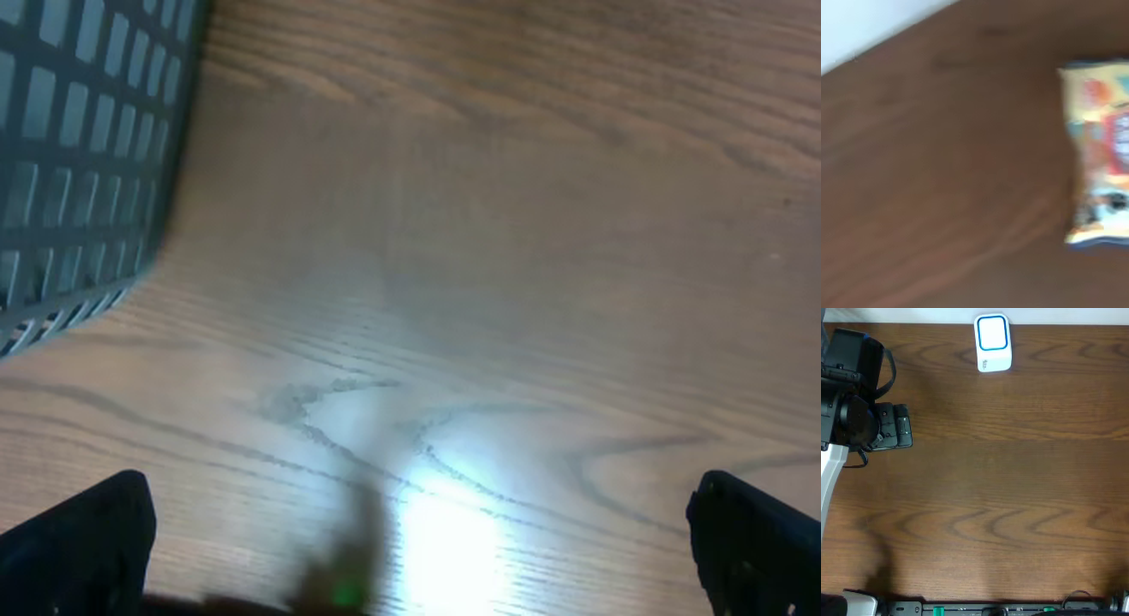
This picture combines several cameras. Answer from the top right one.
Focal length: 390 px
Of the two, point x=1110, y=142 and point x=860, y=236, which one is farther back? point x=860, y=236
Estimate the true distance between point x=877, y=187 and point x=1042, y=190. A rough figure will do. 21 centimeters
How far apart are point x=860, y=236 and point x=832, y=23 in real space, point to point? A rough figure will do. 27 centimeters
